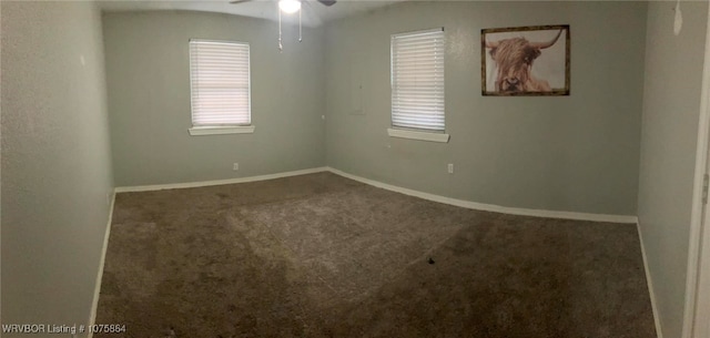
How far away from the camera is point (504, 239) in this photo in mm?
3938

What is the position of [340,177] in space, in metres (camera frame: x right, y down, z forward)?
(-0.22, 0.13, 6.76)

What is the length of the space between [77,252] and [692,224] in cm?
267

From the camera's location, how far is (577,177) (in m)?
4.46

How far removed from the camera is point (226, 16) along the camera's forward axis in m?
6.12

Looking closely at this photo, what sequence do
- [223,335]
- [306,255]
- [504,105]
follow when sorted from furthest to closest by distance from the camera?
[504,105], [306,255], [223,335]

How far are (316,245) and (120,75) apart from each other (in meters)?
3.59

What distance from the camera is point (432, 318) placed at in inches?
104

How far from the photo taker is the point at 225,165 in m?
6.47

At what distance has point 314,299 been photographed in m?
2.88

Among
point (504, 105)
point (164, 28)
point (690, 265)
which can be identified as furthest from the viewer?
point (164, 28)

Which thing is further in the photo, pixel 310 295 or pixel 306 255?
pixel 306 255

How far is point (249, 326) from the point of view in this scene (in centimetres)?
255

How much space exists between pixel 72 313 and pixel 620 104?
14.4 ft

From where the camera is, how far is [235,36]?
20.4 ft

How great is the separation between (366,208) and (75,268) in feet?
10.5

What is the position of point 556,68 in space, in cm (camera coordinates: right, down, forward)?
(191, -96, 441)

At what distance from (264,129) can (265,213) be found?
2114 mm

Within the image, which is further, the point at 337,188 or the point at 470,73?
the point at 337,188

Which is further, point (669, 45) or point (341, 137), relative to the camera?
point (341, 137)

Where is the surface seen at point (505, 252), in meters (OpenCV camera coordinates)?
(1.18, 0.65, 3.64)

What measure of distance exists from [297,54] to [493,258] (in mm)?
4457

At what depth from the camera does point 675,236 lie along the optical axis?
7.11ft
